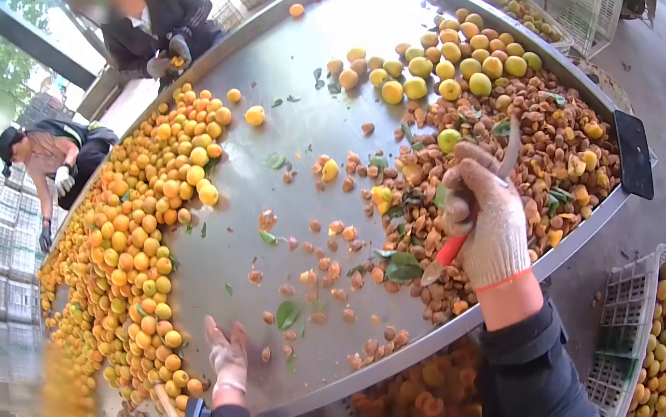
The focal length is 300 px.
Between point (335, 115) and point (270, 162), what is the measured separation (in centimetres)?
17.4

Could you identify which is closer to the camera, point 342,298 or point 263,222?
point 342,298

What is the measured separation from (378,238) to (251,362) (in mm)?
324

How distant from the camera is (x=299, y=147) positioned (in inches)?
24.29

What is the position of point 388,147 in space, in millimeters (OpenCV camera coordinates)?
(102, -114, 538)

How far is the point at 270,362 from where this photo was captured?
0.470 meters

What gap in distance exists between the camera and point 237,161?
677mm

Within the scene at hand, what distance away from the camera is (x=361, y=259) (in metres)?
0.480

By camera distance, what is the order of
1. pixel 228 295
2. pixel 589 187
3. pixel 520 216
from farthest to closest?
pixel 228 295
pixel 589 187
pixel 520 216

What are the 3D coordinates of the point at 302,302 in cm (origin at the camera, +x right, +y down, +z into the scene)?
(-5.2, 15.9, 48.6)

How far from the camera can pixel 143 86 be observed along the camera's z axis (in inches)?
83.87

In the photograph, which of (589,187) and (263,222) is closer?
(589,187)

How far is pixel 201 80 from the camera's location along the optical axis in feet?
3.006

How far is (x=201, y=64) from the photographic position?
88.7cm

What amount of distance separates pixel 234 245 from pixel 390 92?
17.10 inches

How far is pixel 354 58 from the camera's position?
62.1 cm

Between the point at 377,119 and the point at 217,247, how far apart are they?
42.5 centimetres

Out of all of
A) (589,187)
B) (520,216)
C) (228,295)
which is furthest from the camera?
(228,295)

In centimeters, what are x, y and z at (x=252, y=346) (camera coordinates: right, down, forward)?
(-14.9, 25.2, 49.2)

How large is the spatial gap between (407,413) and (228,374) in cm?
38.6

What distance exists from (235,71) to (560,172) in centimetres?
97.5

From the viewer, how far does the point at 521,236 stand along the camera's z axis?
0.233 meters
